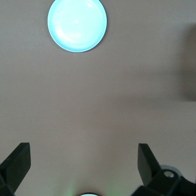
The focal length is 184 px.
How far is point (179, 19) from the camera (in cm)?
57.4
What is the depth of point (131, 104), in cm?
63.0
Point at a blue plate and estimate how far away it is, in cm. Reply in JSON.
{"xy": [77, 21], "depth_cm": 57.9}
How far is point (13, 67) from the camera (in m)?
0.620
